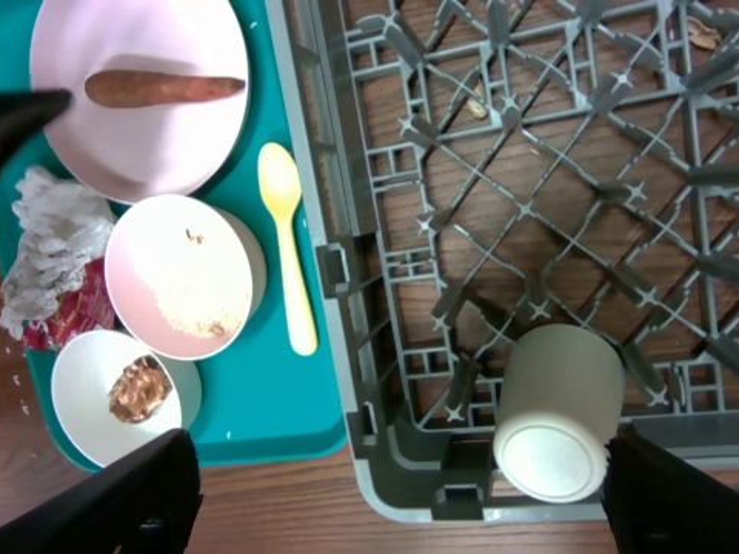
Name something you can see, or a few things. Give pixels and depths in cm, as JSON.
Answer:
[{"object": "grey rack", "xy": [682, 233], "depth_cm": 29.9}]

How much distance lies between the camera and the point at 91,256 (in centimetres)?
39.9

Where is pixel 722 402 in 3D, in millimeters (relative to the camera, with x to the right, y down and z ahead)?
(226, 80, 304)

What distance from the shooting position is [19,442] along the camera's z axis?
19.97 inches

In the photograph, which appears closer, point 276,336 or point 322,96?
point 322,96

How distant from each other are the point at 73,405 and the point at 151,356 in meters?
0.08

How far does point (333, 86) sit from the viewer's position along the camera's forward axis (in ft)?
0.98

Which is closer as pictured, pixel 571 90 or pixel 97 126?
pixel 571 90

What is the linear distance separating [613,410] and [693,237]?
0.12m

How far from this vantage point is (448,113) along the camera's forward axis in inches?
12.74

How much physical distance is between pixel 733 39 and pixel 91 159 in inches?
17.73

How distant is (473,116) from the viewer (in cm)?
32.5

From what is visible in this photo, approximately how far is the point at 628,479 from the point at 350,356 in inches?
8.12

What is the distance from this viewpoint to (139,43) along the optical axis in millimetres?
390

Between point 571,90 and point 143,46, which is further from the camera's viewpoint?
point 143,46

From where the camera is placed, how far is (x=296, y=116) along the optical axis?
264 mm

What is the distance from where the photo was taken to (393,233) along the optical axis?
1.158 feet

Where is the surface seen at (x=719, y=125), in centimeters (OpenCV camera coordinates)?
(20.9, -9.1, 28.3)
